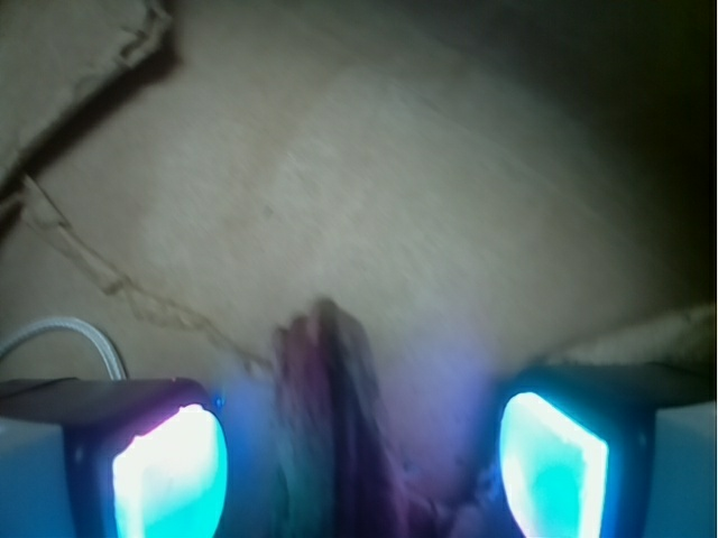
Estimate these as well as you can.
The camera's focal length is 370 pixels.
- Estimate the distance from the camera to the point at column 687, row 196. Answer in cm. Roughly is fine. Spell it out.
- Seven centimetres
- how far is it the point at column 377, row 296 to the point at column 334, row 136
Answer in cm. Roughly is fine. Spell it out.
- Three centimetres
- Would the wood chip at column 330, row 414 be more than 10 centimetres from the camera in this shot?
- No
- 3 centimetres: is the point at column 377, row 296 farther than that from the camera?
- Yes
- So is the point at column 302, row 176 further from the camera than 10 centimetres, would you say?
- No
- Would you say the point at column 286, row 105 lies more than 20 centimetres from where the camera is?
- No
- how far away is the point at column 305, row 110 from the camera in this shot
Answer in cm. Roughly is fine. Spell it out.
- Seven centimetres
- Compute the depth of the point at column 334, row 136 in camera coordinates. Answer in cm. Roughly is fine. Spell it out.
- Seven centimetres
